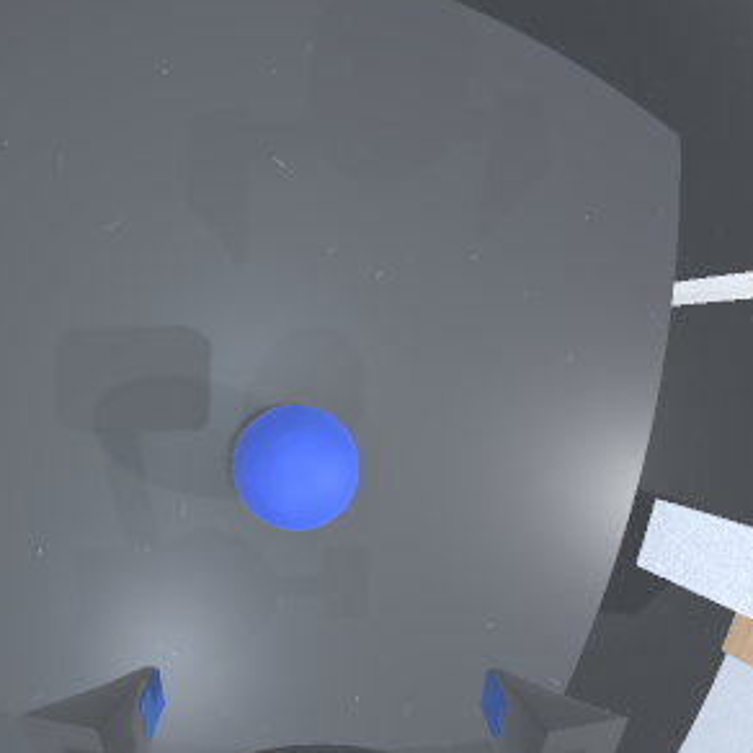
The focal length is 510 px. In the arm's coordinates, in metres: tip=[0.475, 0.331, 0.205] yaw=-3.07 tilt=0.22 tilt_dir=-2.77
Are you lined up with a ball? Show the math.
Ball: pixel (295, 468)
Where the gripper would land: (265, 530)
Gap right in the picture ~ 0.009 m
Gap up in the picture ~ 0.051 m
Picture right, in the arm's axes = (cos(yaw), sin(yaw)) = (cos(-3.07), sin(-3.07)) = (-0.997, -0.072)
Picture up, in the arm's axes = (-sin(yaw), cos(yaw)) = (0.072, -0.997)
Move = gap right * picture right + gap up * picture up = 0.009 * (-0.997, -0.072) + 0.051 * (0.072, -0.997) = (-0.005, -0.051) m
Goal = tip + move = (0.475, 0.331) + (-0.005, -0.051) = (0.470, 0.280) m
Length of the move = sqrt((-0.005)**2 + (-0.051)**2) = 0.051 m
Lined up (within 0.02 m)? 0.051 >= 0.02, so no
